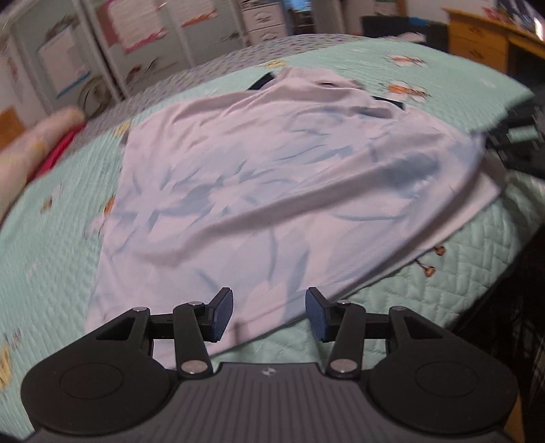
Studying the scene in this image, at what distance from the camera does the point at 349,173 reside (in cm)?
24.3

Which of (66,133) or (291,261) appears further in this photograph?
(66,133)

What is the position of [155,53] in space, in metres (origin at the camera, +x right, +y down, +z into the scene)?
(-1.040, -1.644, 1.746)

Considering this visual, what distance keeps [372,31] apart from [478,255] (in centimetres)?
205.2

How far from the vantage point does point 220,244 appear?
238mm

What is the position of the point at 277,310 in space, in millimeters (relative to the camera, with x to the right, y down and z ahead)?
(7, 57, 179)

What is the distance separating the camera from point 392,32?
4.423 feet

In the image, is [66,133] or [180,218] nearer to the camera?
[180,218]

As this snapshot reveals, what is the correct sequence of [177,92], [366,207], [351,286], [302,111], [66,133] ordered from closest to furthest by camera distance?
[351,286]
[366,207]
[302,111]
[177,92]
[66,133]

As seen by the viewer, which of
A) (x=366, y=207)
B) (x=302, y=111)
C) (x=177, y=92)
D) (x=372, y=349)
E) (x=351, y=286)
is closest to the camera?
(x=372, y=349)

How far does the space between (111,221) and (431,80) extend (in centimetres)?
70.7

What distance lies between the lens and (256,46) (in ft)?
4.142

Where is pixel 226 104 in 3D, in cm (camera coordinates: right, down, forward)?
(-8.5, -26.2, 47.2)

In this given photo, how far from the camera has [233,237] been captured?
0.782ft

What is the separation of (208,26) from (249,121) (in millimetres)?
2272

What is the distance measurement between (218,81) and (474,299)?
90.9 cm

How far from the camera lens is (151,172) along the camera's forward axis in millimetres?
385

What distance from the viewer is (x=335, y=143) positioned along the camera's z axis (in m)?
0.302

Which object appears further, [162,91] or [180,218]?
[162,91]

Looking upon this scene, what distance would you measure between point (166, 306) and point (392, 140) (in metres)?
0.306

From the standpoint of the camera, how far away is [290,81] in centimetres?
41.1

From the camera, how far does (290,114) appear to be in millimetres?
367

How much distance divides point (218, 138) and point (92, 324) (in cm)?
33.3
